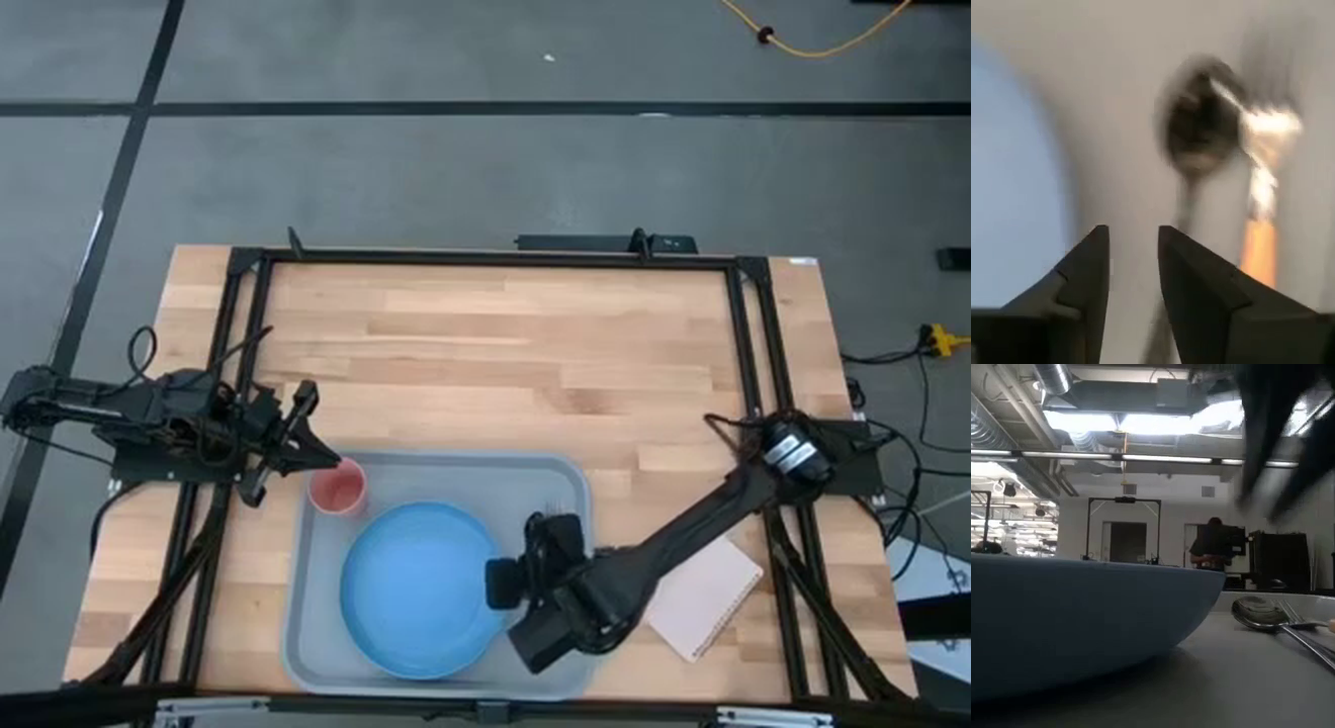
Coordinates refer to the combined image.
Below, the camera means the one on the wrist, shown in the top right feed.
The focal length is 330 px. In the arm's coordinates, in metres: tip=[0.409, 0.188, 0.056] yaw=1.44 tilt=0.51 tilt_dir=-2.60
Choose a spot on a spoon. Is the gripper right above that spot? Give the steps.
Spoon: pixel (1193, 127)
Going straight down, the gripper lands at: (1163, 223)
Gap right in the picture ≈ 0.014 m
Gap up in the picture ≈ 0.047 m
Picture right, in the arm's axes = (cos(yaw), sin(yaw)) = (cos(1.44), sin(1.44)) = (0.130, 0.991)
Picture up, in the arm's axes = (-sin(yaw), cos(yaw)) = (-0.991, 0.130)
Move = gap right × picture right + gap up × picture up = 0.014 × (0.130, 0.991) + 0.047 × (-0.991, 0.130) = (-0.045, 0.020) m
Target = tip + move = (0.409, 0.188) + (-0.045, 0.020) = (0.364, 0.208) m
Distance to move = √((-0.045)² + 0.020²) = 0.049 m
Lined up (within 0.02 m)? 0.049 ≥ 0.02, so no
